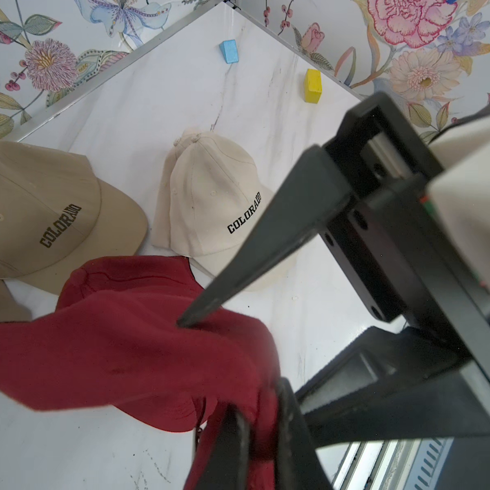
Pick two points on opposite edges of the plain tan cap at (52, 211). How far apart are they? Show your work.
Real size ~ 19.2 cm
Endpoints: (31, 284), (69, 153)
Size in the image = sqrt((69 - 31)**2 + (284 - 153)**2) = 136 px
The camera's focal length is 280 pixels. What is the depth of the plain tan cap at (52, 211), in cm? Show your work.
Distance from the camera = focal length * real size / size in the image = 280 * 19.2 / 136 = 39.5 cm
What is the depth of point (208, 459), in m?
0.063
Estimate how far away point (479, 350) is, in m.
0.080
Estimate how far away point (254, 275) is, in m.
0.095
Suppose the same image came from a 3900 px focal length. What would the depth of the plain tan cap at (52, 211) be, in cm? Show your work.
Distance from the camera = focal length * real size / size in the image = 3900 * 19.2 / 136 = 550.6 cm
